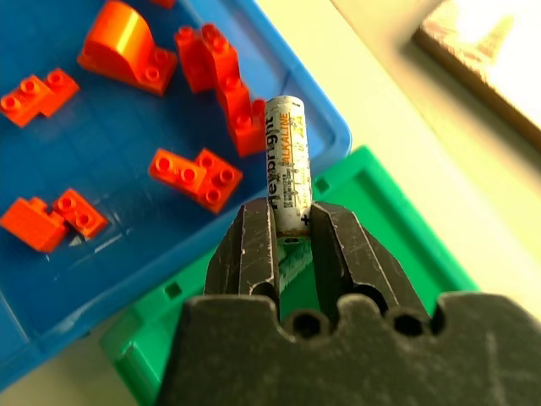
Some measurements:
<question>How far from the camera would you say the battery at (286, 165) is?</question>
<answer>About 11.6 cm.</answer>
<question>Depth reading at the spot at pixel (418, 315)?</question>
<answer>About 6.4 cm.</answer>
<question>The spot at pixel (380, 303) is it farther from camera than the spot at pixel (429, 52)?</question>
<answer>No.</answer>
